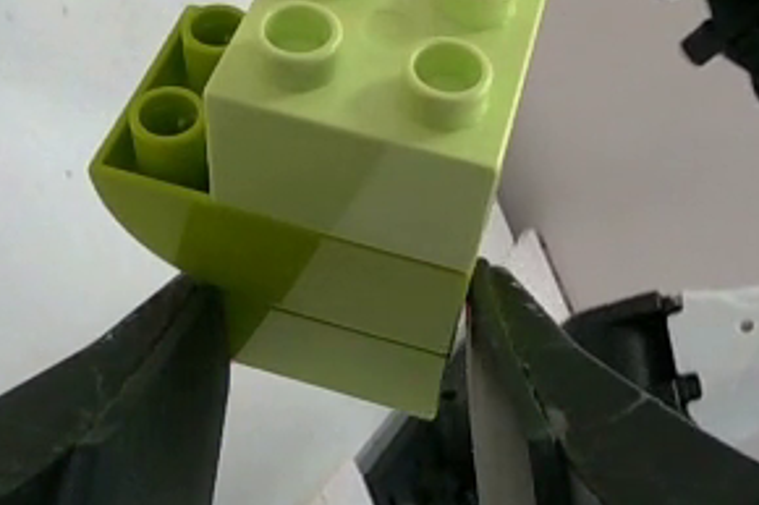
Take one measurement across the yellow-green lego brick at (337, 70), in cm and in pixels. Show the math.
Actual span ≈ 3.1 cm
Edge pixels: (232, 42), (513, 117)
Apparent span = sqrt((513 - 232)^2 + (117 - 42)^2) = 291 px
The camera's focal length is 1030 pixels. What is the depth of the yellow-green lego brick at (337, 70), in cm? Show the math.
Distance = focal length * actual span / apparent span = 1030 * 3.1 / 291 = 11.0 cm
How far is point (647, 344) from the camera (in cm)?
49.9
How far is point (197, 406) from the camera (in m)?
0.116
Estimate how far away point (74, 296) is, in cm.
36.2
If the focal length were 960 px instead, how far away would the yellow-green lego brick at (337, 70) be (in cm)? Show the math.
Distance = focal length * actual span / apparent span = 960 * 3.1 / 291 = 10.2 cm
